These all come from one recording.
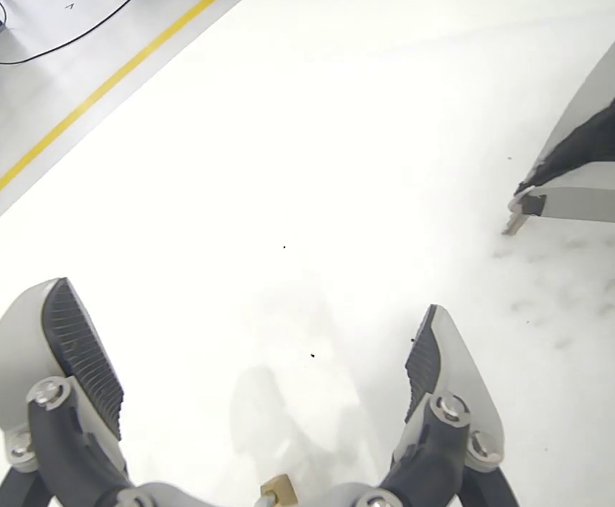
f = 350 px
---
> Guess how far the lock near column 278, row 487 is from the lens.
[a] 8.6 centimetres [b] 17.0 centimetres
b
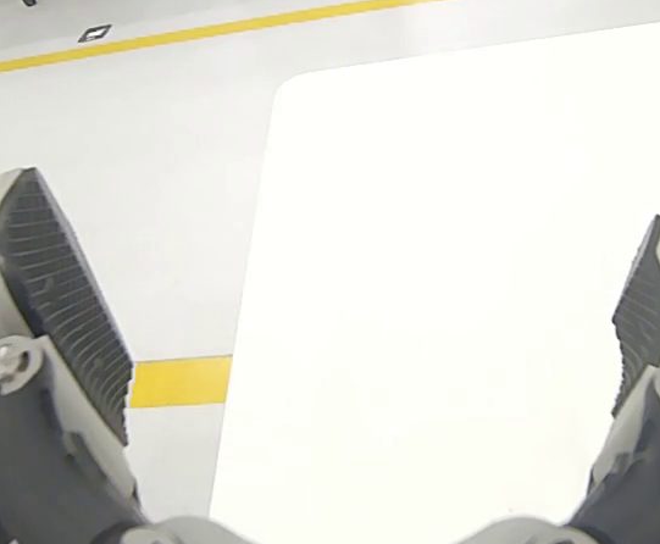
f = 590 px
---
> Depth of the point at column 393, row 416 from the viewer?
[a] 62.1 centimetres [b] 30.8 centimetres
b
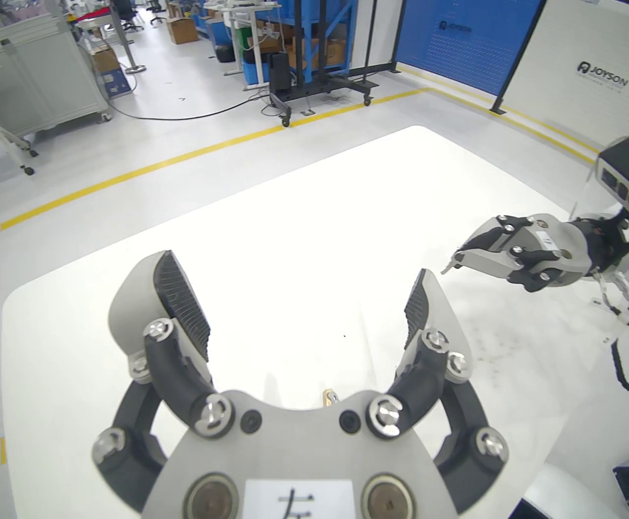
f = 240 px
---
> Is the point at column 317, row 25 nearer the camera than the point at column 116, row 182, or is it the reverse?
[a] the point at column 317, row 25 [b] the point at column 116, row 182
b
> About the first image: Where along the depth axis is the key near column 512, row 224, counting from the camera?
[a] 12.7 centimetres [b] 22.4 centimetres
b
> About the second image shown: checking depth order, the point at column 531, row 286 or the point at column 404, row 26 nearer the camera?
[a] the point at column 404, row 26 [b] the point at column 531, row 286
b
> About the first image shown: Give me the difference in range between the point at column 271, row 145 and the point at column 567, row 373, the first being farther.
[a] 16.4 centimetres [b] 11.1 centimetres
b
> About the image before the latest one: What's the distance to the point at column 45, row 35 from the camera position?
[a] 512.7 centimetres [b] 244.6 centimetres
b
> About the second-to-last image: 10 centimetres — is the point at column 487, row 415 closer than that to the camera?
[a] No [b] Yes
a
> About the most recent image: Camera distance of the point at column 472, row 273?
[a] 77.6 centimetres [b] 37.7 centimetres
b
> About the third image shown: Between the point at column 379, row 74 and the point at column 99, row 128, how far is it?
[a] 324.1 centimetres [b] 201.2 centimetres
a
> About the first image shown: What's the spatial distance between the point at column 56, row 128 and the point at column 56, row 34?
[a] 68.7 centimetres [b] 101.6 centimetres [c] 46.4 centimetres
b
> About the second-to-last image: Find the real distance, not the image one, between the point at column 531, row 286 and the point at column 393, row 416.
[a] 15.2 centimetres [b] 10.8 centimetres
b
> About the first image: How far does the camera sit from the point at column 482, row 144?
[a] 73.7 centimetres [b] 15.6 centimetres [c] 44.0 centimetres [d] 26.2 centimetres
d
